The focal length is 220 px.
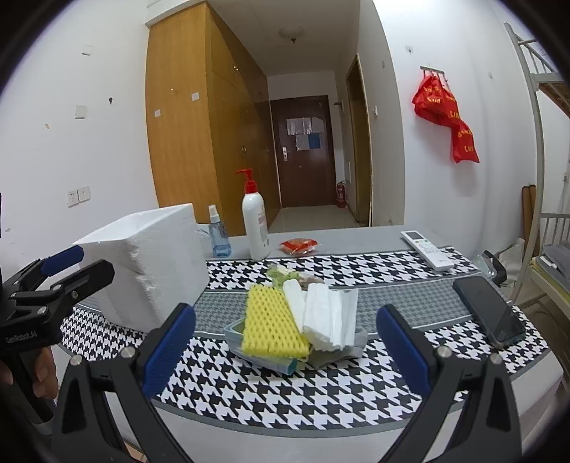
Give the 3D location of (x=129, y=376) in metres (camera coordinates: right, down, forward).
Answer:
(-0.053, 0.045, 0.049)

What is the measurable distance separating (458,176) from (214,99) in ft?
6.052

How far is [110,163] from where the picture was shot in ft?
3.354

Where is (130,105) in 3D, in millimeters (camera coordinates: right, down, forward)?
(-1165, -1030, 1086)

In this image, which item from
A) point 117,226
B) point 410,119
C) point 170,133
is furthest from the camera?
point 170,133

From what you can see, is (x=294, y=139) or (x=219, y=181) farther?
(x=294, y=139)

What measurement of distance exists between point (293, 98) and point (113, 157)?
127.23 inches

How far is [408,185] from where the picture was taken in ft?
3.936

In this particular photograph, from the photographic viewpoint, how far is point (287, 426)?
0.149 m

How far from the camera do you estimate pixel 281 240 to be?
1.885 ft

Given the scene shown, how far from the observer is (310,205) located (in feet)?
13.058

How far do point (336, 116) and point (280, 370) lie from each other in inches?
156.29

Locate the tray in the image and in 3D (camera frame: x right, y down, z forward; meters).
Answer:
(235, 329), at (-0.057, 0.101, 0.234)

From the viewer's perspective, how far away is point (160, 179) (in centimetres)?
149.6

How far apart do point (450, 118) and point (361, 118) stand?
1.642m

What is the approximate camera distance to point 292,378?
0.674 feet

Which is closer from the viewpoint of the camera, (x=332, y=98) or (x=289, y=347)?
(x=289, y=347)

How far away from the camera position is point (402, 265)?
391 millimetres
